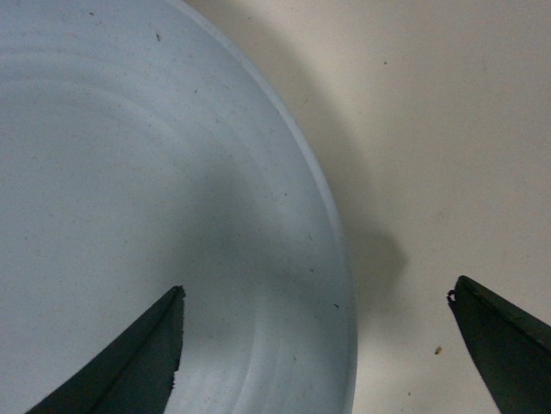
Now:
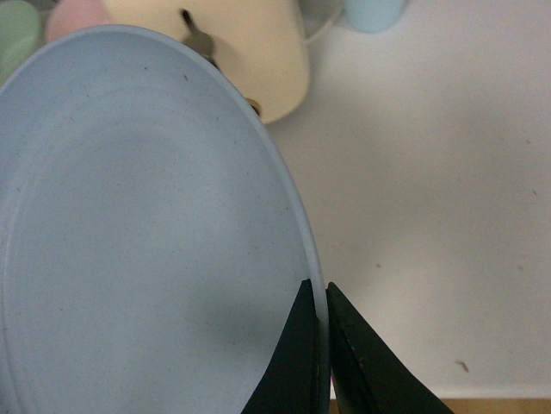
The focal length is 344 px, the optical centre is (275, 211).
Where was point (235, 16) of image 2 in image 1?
out of view
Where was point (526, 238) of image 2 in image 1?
out of view
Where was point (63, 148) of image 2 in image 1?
out of view
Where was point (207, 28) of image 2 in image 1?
out of view
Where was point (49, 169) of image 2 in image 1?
out of view
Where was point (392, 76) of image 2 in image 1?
out of view
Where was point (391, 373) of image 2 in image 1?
on the gripper
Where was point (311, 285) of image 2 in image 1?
on the gripper
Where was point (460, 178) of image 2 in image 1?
out of view
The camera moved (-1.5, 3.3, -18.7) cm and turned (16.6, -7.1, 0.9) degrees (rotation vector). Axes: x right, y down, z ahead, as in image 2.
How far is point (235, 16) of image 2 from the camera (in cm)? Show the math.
Match in image 1: out of view, so can't triangulate
Depth: about 21.9 cm
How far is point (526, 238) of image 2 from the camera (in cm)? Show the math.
Match in image 1: out of view, so can't triangulate
Depth: about 26.1 cm
